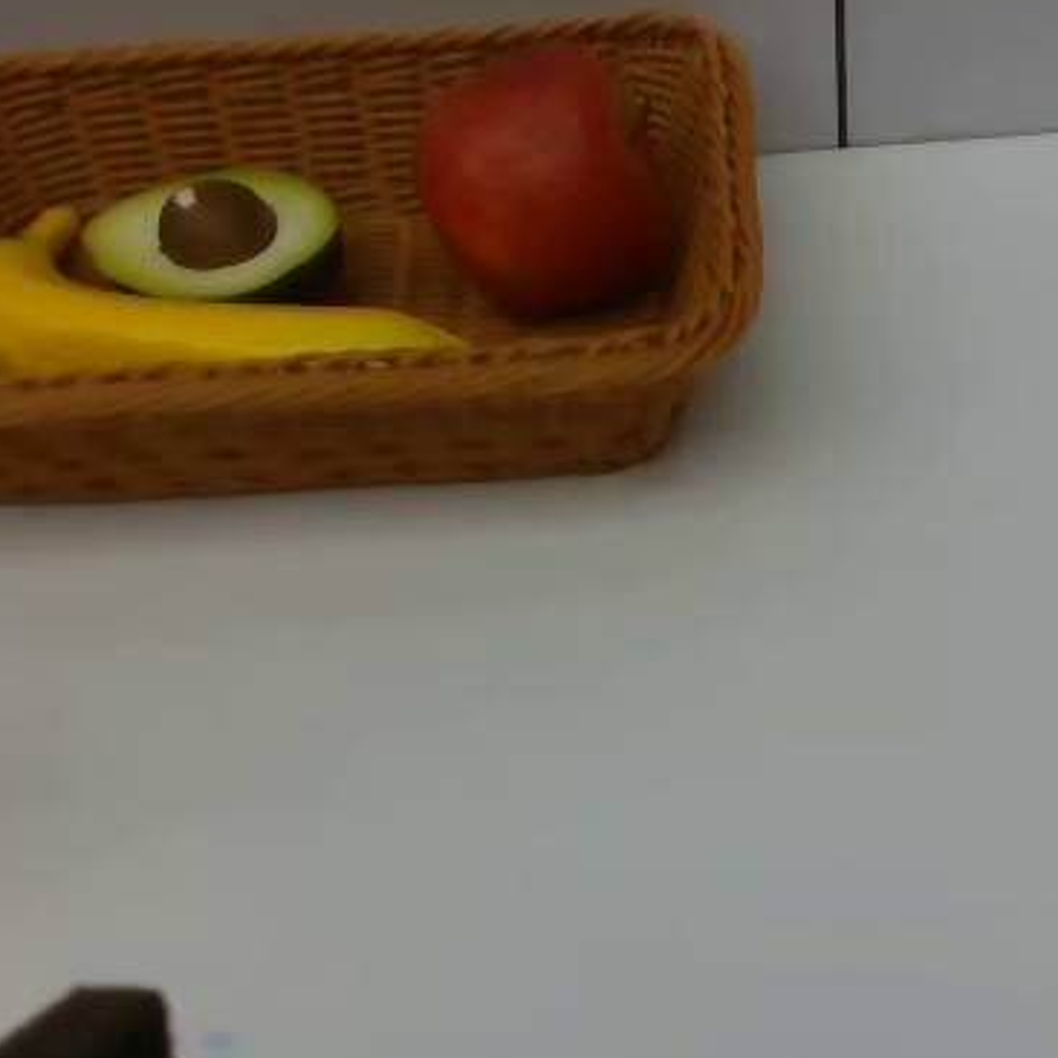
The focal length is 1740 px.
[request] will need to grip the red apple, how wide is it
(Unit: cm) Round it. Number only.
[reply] 7
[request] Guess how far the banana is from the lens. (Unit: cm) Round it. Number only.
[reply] 54
